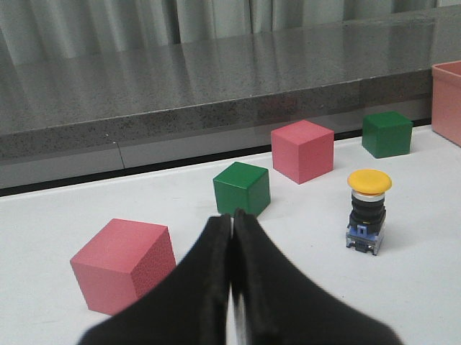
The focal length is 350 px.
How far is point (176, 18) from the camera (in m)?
1.038
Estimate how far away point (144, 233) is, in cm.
31.5
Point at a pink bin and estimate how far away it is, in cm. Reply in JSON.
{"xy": [445, 73], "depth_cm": 49.2}
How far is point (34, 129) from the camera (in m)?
0.487
